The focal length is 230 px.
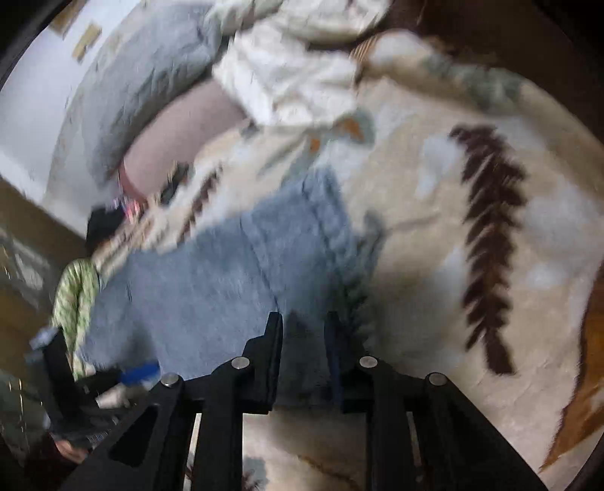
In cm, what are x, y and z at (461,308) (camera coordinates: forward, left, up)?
(9.4, -8.0, -2.5)

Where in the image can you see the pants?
(234, 280)

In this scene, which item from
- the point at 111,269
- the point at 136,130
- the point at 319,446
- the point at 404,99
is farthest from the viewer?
the point at 111,269

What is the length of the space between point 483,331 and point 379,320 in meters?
0.057

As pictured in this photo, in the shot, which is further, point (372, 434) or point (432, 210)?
point (432, 210)

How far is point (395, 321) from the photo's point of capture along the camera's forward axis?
0.112 meters

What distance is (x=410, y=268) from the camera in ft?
0.395

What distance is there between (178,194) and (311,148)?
31.8 centimetres

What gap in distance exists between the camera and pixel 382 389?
0.063 metres

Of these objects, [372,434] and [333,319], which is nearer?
[372,434]

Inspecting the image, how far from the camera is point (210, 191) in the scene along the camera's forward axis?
0.319m

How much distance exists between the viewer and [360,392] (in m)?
0.067

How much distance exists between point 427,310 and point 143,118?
0.692m

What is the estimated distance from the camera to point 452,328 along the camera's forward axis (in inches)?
3.63

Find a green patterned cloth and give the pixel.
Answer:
(74, 295)

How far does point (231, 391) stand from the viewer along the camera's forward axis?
63mm

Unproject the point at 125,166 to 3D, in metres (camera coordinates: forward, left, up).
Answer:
(0.518, 0.539, 0.285)

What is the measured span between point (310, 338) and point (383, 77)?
1.003ft

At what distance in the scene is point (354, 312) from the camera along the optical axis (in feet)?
0.416
